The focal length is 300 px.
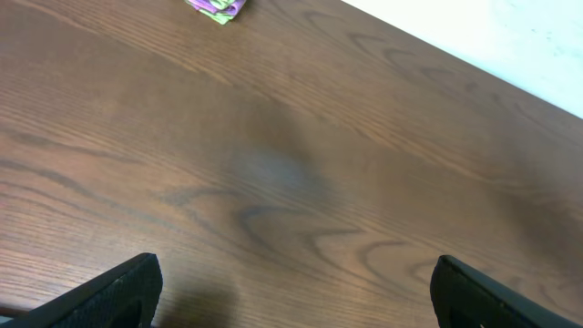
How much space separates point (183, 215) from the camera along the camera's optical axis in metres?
0.416

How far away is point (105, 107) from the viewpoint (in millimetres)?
433

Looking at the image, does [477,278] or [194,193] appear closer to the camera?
[477,278]

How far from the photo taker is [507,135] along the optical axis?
0.733m

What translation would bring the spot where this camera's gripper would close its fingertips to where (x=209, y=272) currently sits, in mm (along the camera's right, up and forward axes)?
(-115, -113, 305)

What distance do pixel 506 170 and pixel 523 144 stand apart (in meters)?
0.120

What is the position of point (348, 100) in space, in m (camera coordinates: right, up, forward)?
(0.108, 0.129, 0.596)

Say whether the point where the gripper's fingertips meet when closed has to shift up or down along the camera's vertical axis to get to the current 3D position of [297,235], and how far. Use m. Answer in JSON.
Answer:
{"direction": "down", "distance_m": 0.076}

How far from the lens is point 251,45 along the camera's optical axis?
1.857ft

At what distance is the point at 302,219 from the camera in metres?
0.473

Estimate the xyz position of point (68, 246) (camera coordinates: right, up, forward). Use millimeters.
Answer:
(-278, -101, 360)

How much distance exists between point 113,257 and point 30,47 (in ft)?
1.094

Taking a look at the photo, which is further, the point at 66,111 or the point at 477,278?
the point at 66,111

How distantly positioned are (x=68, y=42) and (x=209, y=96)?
8.78 inches

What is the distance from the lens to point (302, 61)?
0.593 m

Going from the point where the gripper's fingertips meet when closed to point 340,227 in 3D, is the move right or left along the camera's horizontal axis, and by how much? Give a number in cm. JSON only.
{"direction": "right", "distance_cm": 7.6}

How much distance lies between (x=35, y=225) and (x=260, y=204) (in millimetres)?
284

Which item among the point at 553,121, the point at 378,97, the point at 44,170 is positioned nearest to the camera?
the point at 44,170

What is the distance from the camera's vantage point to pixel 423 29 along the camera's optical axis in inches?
29.62

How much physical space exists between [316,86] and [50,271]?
0.494 meters

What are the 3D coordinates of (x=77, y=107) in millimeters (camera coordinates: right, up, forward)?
(-311, 81, 421)

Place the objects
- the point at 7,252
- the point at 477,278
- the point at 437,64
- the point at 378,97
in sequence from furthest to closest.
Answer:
the point at 437,64 → the point at 378,97 → the point at 7,252 → the point at 477,278

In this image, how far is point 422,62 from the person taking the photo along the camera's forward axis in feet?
2.375

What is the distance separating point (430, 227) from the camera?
0.550 meters

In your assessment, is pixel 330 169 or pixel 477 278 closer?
pixel 477 278

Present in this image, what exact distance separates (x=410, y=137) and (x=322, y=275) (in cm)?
34.5

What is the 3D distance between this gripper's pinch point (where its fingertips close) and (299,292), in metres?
0.368
